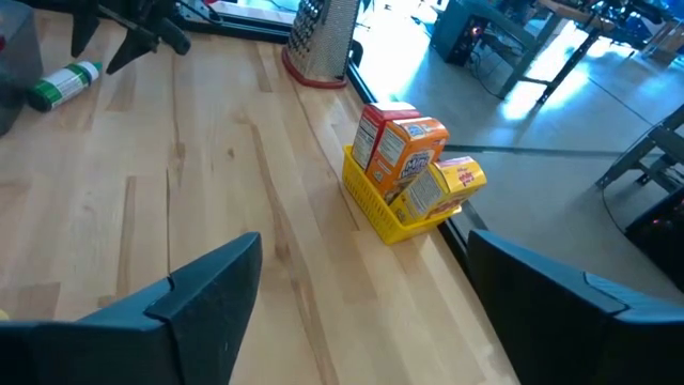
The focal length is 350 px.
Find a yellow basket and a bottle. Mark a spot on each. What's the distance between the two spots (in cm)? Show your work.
Yellow basket: at (392, 231), depth ≈ 43.8 cm
Bottle: at (60, 86), depth ≈ 44.5 cm
Gap in the image plane ≈ 46.6 cm
Depth gap = 44.5 - 43.8 = 0.7 cm
Straight-line distance = sqrt(gap in the image plane^2 + depth gap^2) = sqrt(46.6^2 + 0.7^2) = 46.6 cm
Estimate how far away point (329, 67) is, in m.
0.680
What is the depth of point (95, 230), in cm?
35.7
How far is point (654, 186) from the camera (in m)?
2.805
